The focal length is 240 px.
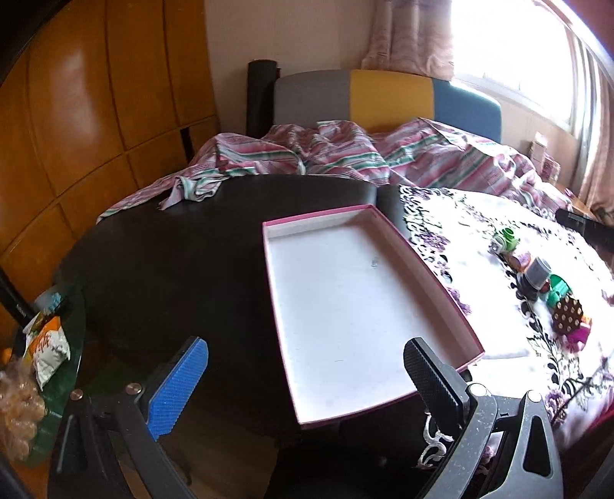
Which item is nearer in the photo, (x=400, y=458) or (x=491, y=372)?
(x=400, y=458)

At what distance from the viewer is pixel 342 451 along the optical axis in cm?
16.0

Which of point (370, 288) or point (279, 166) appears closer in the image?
point (370, 288)

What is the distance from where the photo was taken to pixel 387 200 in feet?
1.541

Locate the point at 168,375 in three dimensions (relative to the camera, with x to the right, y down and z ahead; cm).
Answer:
(-5.2, 4.1, 7.2)

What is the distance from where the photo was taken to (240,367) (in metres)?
0.230

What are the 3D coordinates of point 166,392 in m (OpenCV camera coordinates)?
(-0.050, 0.045, 0.066)

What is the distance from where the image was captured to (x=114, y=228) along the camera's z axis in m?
0.514

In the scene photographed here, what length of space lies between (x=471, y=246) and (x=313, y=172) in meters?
0.540

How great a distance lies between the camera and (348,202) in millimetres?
477

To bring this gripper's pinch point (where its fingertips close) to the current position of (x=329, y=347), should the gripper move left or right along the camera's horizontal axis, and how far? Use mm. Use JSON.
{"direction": "right", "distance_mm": 26}

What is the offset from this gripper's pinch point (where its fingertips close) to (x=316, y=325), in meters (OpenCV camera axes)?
(0.012, 0.028, 0.126)

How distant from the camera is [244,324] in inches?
10.69

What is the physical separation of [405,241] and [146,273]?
0.430m

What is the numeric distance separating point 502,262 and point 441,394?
0.395 meters

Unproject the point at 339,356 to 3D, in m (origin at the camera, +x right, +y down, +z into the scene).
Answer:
(0.034, 0.089, 0.226)

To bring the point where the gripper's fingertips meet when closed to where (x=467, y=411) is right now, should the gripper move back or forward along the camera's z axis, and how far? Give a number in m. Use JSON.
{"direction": "back", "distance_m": 0.077}

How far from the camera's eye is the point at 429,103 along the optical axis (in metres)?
0.743

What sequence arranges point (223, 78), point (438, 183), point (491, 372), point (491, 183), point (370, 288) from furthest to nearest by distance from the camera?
point (223, 78) > point (438, 183) > point (491, 183) > point (370, 288) > point (491, 372)

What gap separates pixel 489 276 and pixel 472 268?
1.35 inches

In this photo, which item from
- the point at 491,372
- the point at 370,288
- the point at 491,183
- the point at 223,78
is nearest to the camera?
the point at 491,372

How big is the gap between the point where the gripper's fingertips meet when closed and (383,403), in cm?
10.2

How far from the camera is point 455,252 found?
13.17 inches

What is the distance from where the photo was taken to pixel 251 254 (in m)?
0.369

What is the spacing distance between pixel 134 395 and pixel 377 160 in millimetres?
789

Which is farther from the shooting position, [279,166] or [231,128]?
[231,128]

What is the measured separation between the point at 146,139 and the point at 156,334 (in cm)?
102.5
